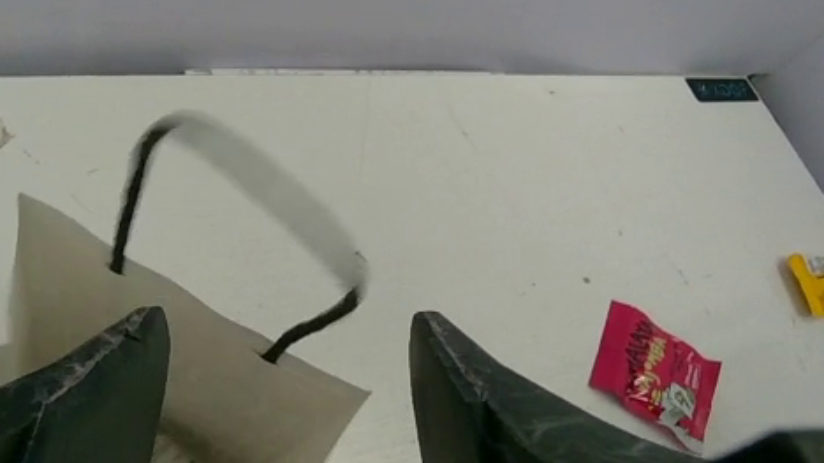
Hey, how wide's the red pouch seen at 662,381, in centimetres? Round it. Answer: about 10 cm
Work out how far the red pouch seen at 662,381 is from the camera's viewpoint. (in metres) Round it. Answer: about 0.54 m
